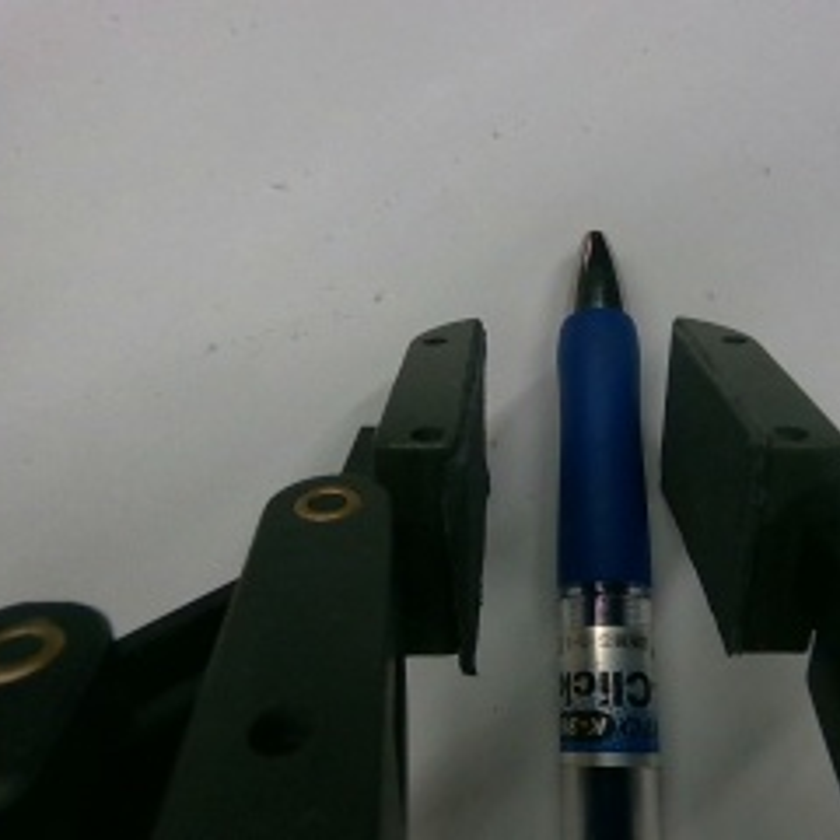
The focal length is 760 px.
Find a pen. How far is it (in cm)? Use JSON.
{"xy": [610, 691], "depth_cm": 8.7}
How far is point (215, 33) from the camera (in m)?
0.143
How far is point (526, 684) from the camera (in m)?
0.096
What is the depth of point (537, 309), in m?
0.118
